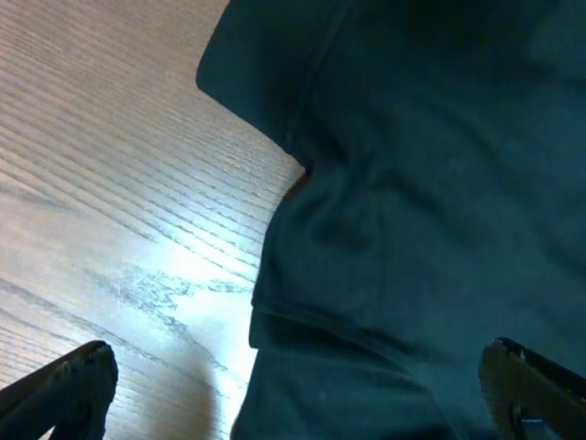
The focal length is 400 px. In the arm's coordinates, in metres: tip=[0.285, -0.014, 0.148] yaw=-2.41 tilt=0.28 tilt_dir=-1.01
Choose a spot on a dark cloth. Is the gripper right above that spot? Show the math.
Dark cloth: pixel (476, 120)
Spot straight below the gripper: (286, 229)
Gap right in the picture ~ 0.115 m
Gap up in the picture ~ 0.069 m
Picture right, in the arm's axes = (cos(yaw), sin(yaw)) = (cos(-2.41), sin(-2.41)) = (-0.744, -0.668)
Picture up, in the arm's axes = (-sin(yaw), cos(yaw)) = (0.668, -0.744)
Move = gap right * picture right + gap up * picture up = 0.115 * (-0.744, -0.668) + 0.069 * (0.668, -0.744) = (-0.039, -0.128) m
Goal = tip + move = (0.285, -0.014) + (-0.039, -0.128) = (0.246, -0.142) m
Length of the move = sqrt((-0.039)**2 + (-0.128)**2) = 0.134 m
Lined up (within 0.02 m)? 0.134 >= 0.02, so no
